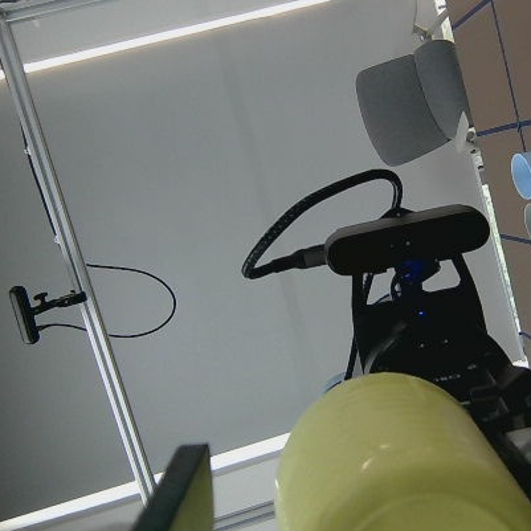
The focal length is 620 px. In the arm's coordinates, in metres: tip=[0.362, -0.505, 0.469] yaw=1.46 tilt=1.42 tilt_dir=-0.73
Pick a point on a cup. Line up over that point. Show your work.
Cup: pixel (415, 470)
Spot straight below the gripper: right of the picture
Gap right in the picture ≈ 0.005 m (measured parallel to the ground, though from here the point appears left of the landing spot)
Gap up in the picture ≈ 0.000 m
Picture right, in the arm's axes = (cos(yaw), sin(yaw)) = (cos(1.46), sin(1.46)) = (0.111, 0.994)
Picture up, in the arm's axes = (-sin(yaw), cos(yaw)) = (-0.994, 0.111)
Move = gap right · picture right + gap up · picture up = 0.005 · (0.111, 0.994) + 0.000 · (-0.994, 0.111) = (0.001, 0.005) m
Target = tip + move = (0.362, -0.505) + (0.001, 0.005) = (0.363, -0.500) m
Distance to move = √(0.001² + 0.005²) = 0.005 m
Lined up already (within 0.02 m)? 0.005 < 0.02, so yes
